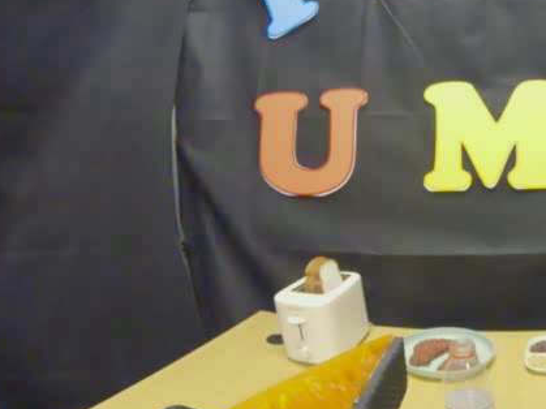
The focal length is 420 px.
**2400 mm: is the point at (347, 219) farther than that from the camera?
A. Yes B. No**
B

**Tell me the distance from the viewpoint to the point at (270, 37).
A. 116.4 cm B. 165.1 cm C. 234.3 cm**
A

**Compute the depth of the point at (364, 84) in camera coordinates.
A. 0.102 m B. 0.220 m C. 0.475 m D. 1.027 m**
D

